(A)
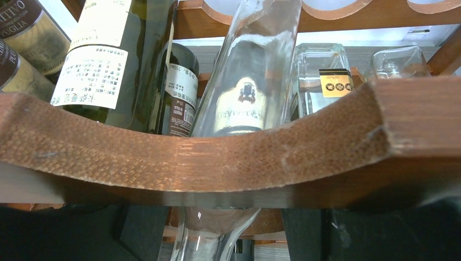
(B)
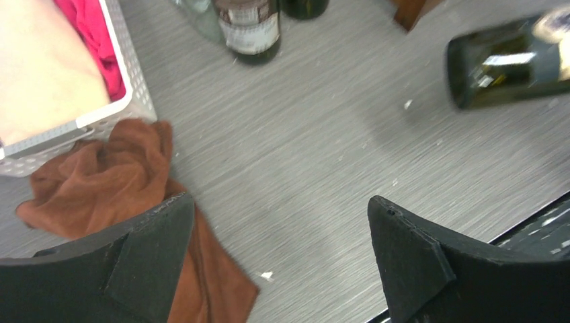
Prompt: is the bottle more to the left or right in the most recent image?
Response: Right.

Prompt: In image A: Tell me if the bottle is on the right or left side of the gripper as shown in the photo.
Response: Left.

